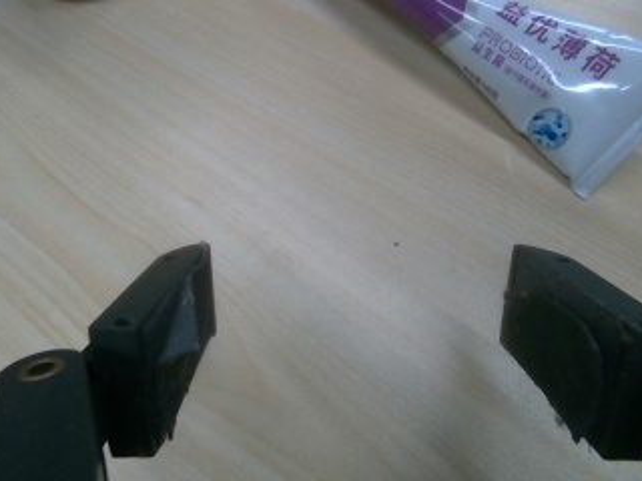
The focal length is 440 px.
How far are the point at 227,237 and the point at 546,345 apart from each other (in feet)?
0.318

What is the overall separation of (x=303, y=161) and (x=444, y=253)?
2.25 inches

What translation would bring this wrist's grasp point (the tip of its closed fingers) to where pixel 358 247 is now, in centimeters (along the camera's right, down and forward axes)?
(0.4, -0.4, 2.6)

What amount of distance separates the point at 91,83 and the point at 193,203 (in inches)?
3.00

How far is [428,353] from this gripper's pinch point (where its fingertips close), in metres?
0.035

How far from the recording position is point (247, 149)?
157 millimetres

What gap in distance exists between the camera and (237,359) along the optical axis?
12.5 centimetres

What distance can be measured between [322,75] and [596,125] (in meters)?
0.096

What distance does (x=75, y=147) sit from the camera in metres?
0.161

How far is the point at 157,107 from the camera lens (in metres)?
0.168

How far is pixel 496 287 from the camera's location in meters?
0.130

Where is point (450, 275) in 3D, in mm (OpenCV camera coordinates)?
(39, 11, 133)

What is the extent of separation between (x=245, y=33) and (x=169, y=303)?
0.148m

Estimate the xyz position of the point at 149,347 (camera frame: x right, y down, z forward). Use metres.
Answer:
(-0.025, 0.016, 0.064)

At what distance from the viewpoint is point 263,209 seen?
0.478ft

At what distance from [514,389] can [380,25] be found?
147mm

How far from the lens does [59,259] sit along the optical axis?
0.142 m

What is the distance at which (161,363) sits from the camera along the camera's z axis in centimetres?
6.9

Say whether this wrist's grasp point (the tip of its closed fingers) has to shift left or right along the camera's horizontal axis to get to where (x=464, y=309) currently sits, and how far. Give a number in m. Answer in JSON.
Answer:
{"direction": "right", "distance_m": 0.034}

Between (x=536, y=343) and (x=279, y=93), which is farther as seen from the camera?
(x=279, y=93)

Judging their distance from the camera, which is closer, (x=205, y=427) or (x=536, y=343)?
(x=536, y=343)

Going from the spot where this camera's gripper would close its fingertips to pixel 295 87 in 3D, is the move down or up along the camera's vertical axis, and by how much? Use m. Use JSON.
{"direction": "up", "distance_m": 0.066}

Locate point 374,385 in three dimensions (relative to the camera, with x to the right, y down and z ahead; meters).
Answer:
(0.015, 0.040, 0.120)

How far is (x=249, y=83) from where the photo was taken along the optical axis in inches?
6.71

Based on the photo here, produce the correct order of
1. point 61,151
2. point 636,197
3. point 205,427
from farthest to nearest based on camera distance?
point 61,151 → point 636,197 → point 205,427

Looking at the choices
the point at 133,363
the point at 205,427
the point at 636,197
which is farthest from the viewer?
the point at 636,197

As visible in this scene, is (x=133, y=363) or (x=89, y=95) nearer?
(x=133, y=363)
